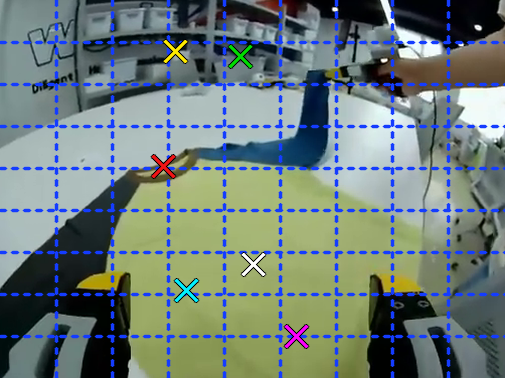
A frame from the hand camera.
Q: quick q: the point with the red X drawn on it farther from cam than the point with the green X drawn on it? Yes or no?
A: no
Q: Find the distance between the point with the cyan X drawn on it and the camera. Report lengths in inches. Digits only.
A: 7.1
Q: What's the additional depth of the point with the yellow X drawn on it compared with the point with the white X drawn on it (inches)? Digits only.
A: 67.1
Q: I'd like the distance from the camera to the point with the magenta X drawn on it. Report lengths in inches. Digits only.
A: 6.0
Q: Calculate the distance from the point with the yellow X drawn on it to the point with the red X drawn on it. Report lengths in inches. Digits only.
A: 89.6
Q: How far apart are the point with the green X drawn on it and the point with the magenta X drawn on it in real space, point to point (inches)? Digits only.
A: 153.8
